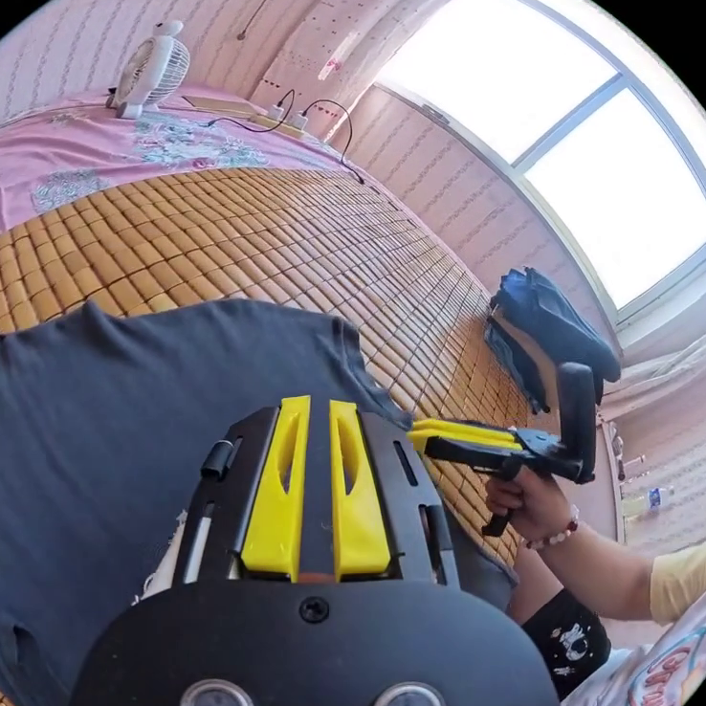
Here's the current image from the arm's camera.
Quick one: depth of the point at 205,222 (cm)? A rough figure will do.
31cm

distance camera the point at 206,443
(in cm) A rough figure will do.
17cm

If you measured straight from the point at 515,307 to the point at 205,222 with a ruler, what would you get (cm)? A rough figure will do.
60cm

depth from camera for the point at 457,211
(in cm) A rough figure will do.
130cm

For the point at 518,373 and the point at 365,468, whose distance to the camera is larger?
The point at 518,373

